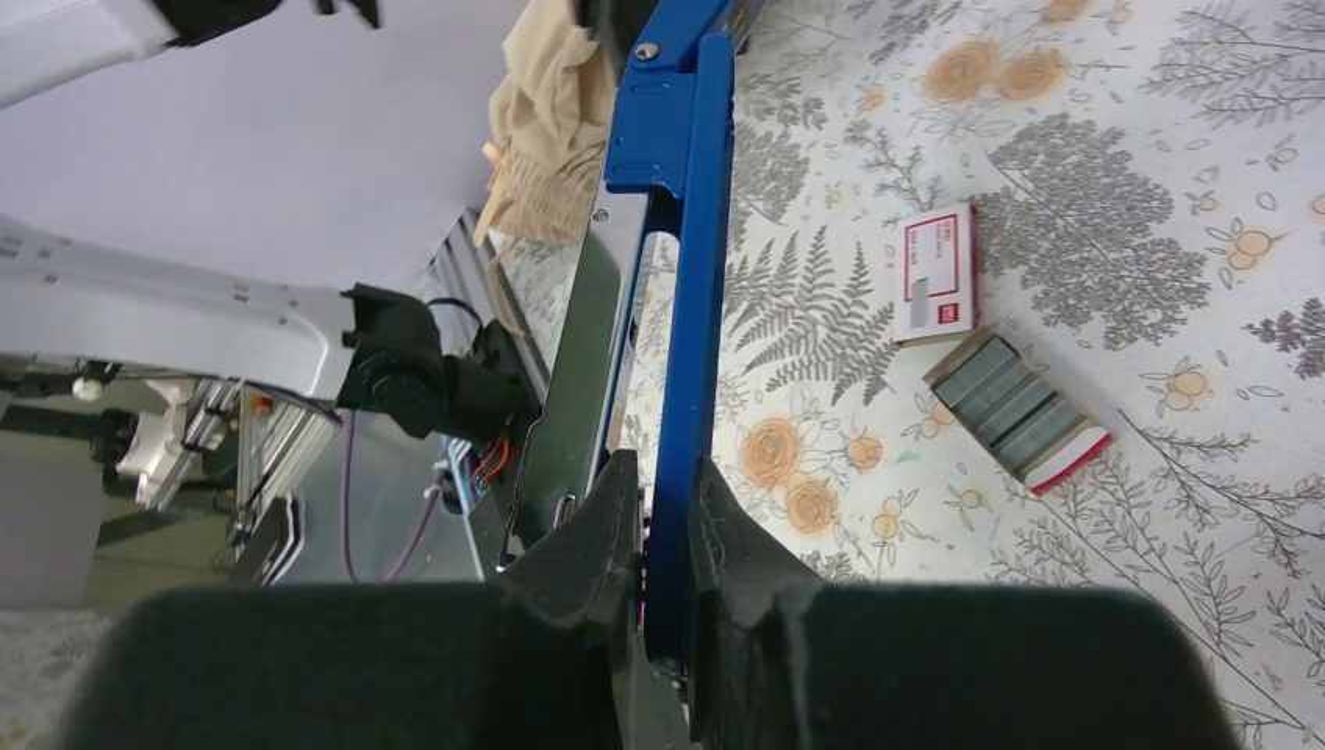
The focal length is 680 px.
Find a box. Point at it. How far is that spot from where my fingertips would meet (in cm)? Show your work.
Where the fingertips would meet: at (665, 466), depth ≈ 14.9 cm
Box: at (936, 316), depth ≈ 32.6 cm
Forward = object depth − fingertip depth = 32.6 − 14.9 = 17.7 cm
Right of the fingertips ≈ 13.0 cm
Down from the fingertips ≈ -5.0 cm
Straight-line distance = √(forward² + right² + down²) = √(17.7² + 13.0² + (-5.0)²) = 22.5 cm
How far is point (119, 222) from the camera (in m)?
0.625
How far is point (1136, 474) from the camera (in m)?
0.261
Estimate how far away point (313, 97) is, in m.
0.627
